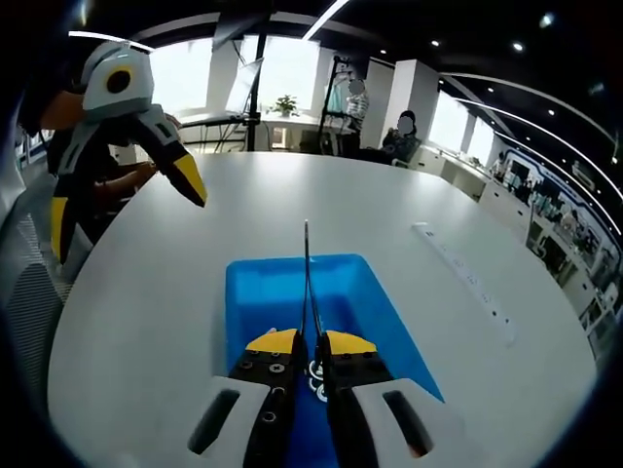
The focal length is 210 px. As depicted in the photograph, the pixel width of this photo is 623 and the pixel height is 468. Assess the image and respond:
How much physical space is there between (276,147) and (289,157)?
2775mm

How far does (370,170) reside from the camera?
2.148ft

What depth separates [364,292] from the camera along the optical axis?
0.176m

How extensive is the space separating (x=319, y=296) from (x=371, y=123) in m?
4.364

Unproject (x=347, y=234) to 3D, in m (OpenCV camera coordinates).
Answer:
(0.053, -0.006, 0.310)

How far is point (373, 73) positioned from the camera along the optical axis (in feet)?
9.991

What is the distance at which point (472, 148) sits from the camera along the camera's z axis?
12.246 ft

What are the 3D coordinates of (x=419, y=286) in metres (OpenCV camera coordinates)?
(0.140, 0.062, 0.240)

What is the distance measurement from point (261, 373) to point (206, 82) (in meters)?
4.575

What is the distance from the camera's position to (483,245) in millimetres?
372

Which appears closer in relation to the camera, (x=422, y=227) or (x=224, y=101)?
(x=422, y=227)

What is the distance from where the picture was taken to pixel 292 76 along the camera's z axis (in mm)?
2924

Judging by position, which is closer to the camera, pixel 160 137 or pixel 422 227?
pixel 160 137

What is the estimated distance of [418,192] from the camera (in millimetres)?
564

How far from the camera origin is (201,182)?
0.489 ft

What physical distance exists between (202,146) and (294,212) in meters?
4.009

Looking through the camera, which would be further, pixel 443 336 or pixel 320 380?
pixel 443 336
